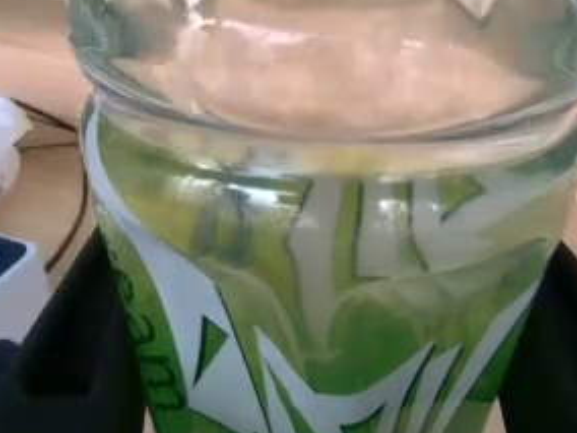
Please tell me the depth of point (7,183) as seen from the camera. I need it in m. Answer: About 0.622 m.
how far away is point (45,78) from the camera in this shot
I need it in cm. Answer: About 82.4 cm.
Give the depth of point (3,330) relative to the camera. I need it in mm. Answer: About 380 mm.
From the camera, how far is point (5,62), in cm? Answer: About 84.5 cm.
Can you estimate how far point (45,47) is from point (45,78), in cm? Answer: About 3.9 cm.
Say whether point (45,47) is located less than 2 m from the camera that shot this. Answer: Yes.
